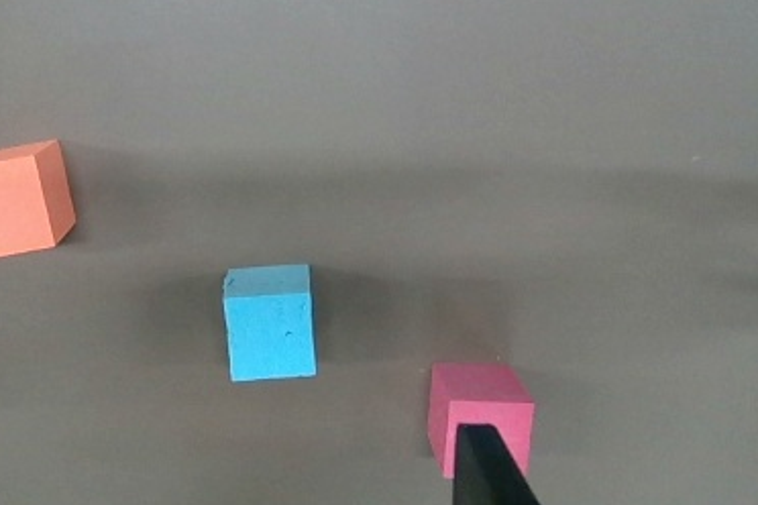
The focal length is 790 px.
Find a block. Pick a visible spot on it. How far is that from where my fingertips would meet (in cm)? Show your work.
Where the fingertips would meet: at (225, 441), depth ≈ 16.4 cm
Block: at (13, 206), depth ≈ 50.6 cm
Ahead = object depth - fingertip depth = 50.6 - 16.4 = 34.2 cm
Right of the fingertips ≈ -15.8 cm
Down from the fingertips ≈ -2.1 cm
Distance = √(ahead² + right² + down²) = √(34.2² + (-15.8)² + (-2.1)²) = 37.7 cm
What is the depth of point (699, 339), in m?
0.592
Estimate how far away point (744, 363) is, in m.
0.596
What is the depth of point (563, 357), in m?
0.593
